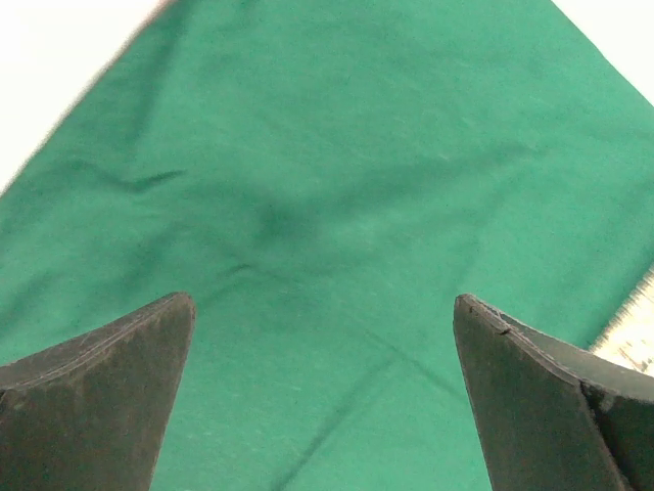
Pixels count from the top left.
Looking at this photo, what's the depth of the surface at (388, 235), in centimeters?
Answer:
About 33.9 centimeters.
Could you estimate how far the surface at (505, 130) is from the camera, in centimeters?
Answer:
Maybe 34.6 centimeters.
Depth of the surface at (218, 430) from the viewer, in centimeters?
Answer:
33.8 centimeters, roughly.
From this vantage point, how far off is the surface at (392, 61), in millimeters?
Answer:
It's 325 millimeters away.
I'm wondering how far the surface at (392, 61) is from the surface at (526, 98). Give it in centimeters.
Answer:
roughly 11.3 centimeters
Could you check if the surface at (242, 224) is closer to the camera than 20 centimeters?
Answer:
no
